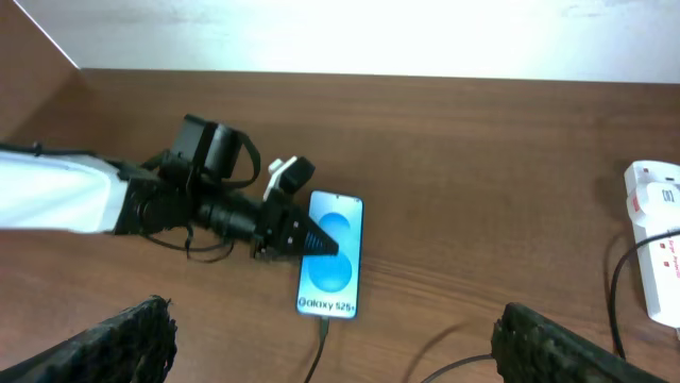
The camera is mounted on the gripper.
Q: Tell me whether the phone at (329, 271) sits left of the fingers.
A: yes
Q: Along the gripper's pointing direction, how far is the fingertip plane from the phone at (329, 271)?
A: 10.6 in
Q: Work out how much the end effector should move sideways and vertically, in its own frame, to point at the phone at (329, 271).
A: 0.4 in to the left, 7.6 in down
